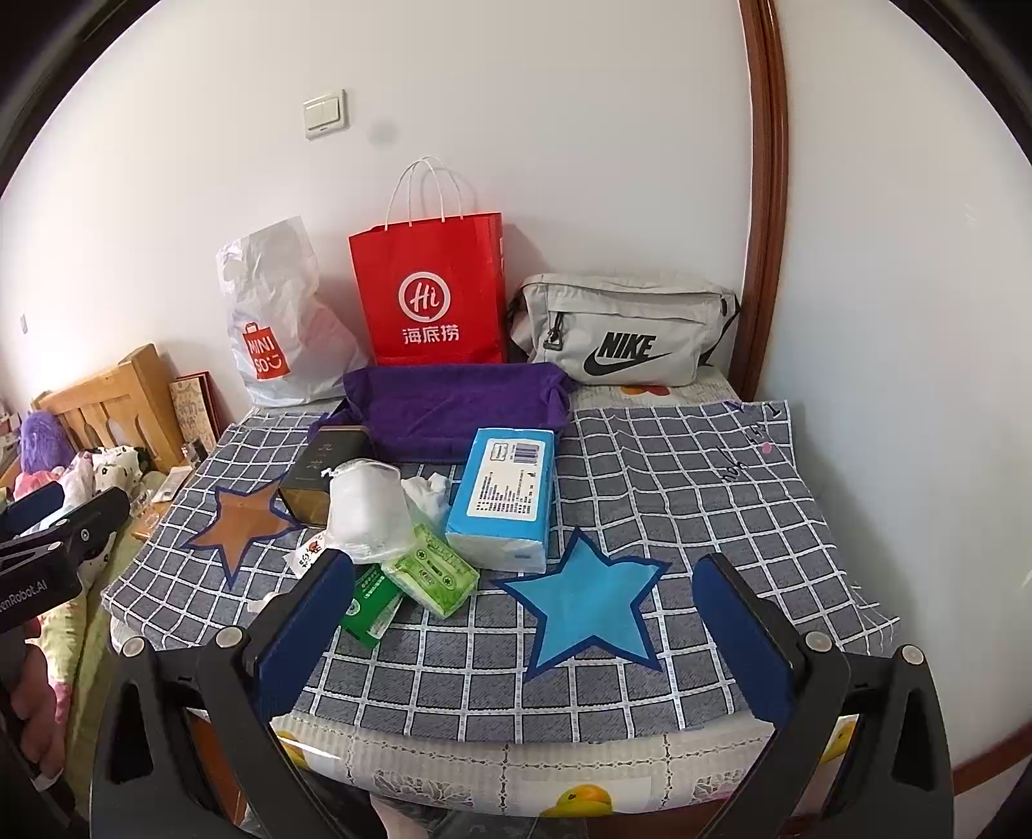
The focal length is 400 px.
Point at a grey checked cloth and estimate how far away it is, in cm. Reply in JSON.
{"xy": [671, 485], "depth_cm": 44.8}
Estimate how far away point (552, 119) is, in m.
0.515
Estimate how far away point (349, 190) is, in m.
0.574
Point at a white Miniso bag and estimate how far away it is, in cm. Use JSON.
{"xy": [291, 348], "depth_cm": 54.5}
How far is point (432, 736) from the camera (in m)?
0.236
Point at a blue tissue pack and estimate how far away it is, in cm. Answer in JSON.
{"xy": [496, 525], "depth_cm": 35.0}
